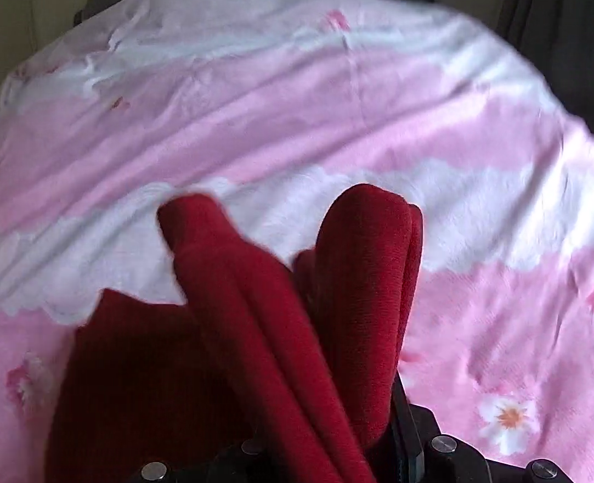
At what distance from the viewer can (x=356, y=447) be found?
0.068 meters

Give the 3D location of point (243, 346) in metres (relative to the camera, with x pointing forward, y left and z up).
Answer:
(0.081, 0.014, -0.026)

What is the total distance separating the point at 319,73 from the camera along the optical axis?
1.412ft

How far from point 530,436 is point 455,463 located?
0.224 m

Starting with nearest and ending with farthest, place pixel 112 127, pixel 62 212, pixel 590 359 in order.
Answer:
1. pixel 590 359
2. pixel 62 212
3. pixel 112 127

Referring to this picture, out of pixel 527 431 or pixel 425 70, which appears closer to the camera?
pixel 527 431

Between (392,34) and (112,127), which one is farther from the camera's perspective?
(392,34)

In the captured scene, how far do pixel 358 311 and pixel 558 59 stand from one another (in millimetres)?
2047

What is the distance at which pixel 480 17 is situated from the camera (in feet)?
5.283

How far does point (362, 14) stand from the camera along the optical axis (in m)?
0.540

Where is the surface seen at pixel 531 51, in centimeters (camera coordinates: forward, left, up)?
(138.9, -127.4, 118.4)

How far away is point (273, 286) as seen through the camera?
0.301 feet

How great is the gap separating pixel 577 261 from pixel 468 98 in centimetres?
29.0

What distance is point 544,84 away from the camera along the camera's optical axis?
61.8 cm

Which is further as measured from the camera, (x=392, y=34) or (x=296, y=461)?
(x=392, y=34)

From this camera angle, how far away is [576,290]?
256mm

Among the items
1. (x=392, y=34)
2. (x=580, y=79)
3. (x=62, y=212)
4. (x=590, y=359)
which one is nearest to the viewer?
(x=590, y=359)

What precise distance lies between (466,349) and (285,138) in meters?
0.277

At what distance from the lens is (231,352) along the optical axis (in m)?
0.081

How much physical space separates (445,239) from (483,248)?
3.9 cm

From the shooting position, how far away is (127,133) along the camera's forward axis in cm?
40.5

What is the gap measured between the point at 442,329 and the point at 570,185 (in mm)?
282

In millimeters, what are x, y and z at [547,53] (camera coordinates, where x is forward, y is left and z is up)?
(1289, -1315, 1136)
